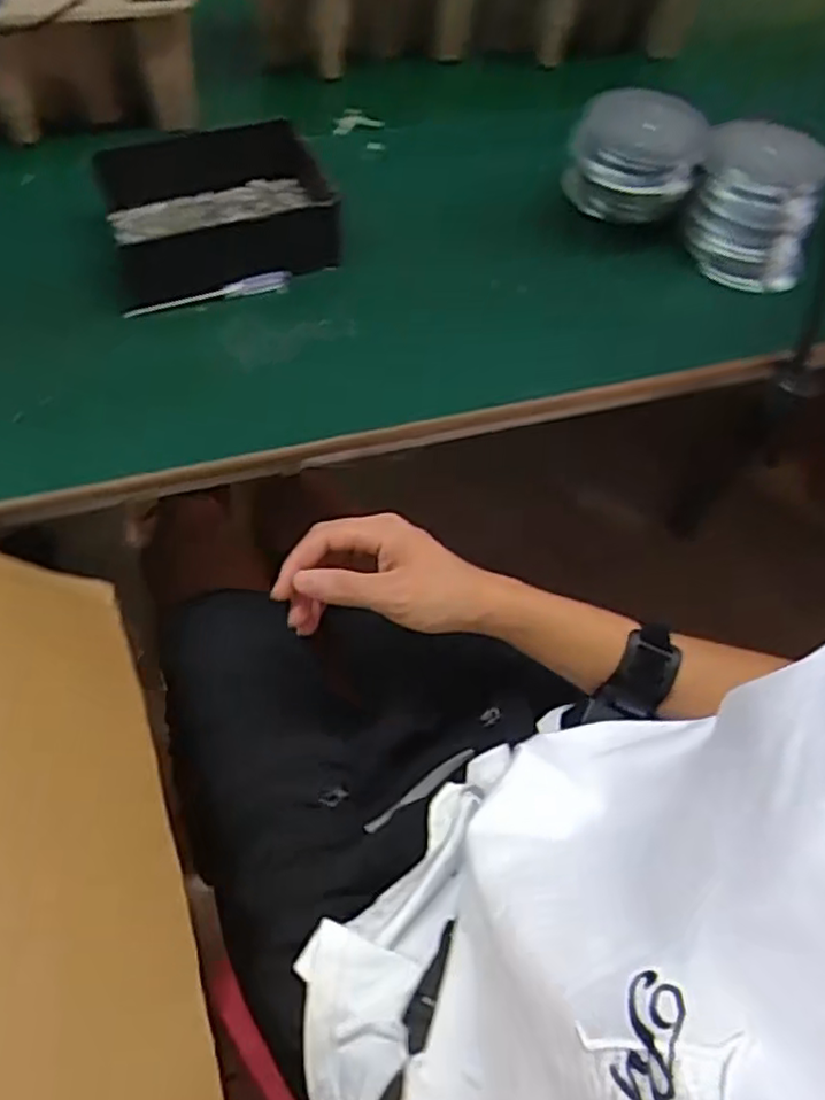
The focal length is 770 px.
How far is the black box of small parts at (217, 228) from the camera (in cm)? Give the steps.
Endpoints: (113, 239), (334, 190)
Actual size ≈ 17.5 cm
Apparent size = √((334 - 113)² + (239 - 190)²) = 226 px
Distance from the camera = focal length × actual size / apparent size = 770 × 17.5 / 226 = 59.6 cm
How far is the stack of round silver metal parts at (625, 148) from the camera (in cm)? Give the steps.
Endpoints: (566, 155), (704, 155)
Actual size ≈ 11.4 cm
Apparent size = 704 - 566 = 138 px
Distance from the camera = focal length × actual size / apparent size = 770 × 11.4 / 138 = 63.6 cm
